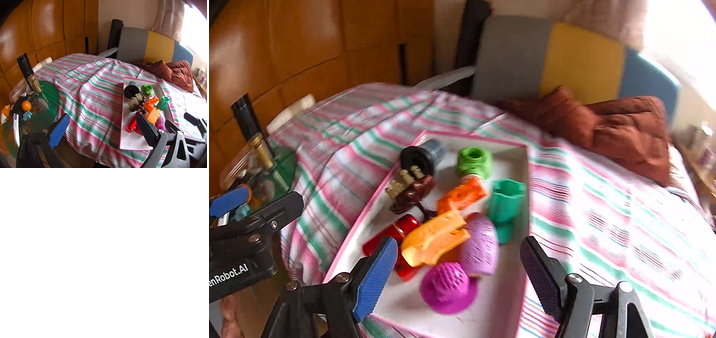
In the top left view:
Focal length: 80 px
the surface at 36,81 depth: 286 mm
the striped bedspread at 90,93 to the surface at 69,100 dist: 91 mm
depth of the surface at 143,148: 152 mm
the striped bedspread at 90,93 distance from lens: 321 mm
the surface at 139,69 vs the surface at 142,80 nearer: The surface at 142,80
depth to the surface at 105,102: 280 mm
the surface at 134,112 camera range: 243 mm
